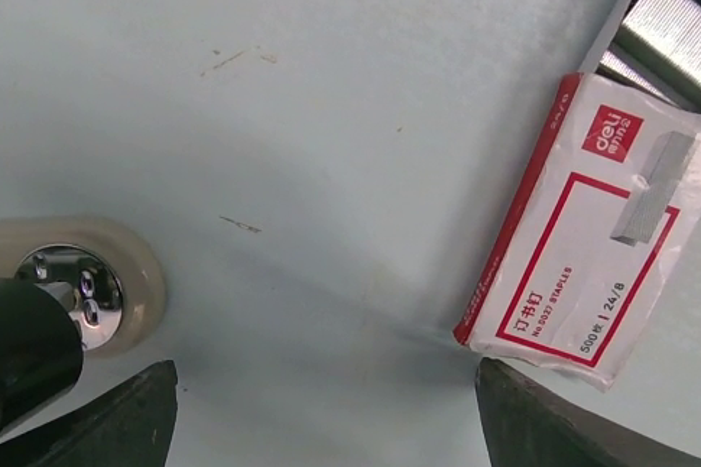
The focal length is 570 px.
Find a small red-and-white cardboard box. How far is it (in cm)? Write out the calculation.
Pixel: (623, 171)
Edge pixels: (514, 199), (672, 267)
Apparent size = √((672 - 514)² + (267 - 199)²) = 172 px
Real size ≈ 4.0 cm
Distance = focal length · real size / apparent size = 570 · 4.0 / 172 = 13.3 cm
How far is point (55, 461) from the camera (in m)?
0.084
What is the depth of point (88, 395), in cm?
10.0
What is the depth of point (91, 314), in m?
0.140
